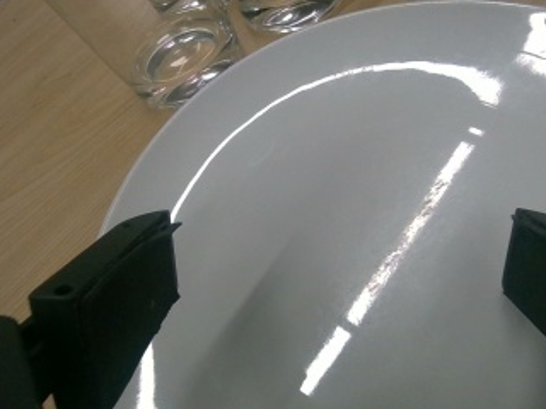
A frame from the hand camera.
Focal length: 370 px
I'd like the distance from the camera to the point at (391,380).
approximately 9.9 cm
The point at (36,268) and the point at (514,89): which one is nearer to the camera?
the point at (514,89)
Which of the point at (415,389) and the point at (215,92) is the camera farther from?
the point at (215,92)
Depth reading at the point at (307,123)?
approximately 15.3 cm
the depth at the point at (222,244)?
approximately 13.8 cm
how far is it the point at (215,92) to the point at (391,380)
approximately 12.7 cm
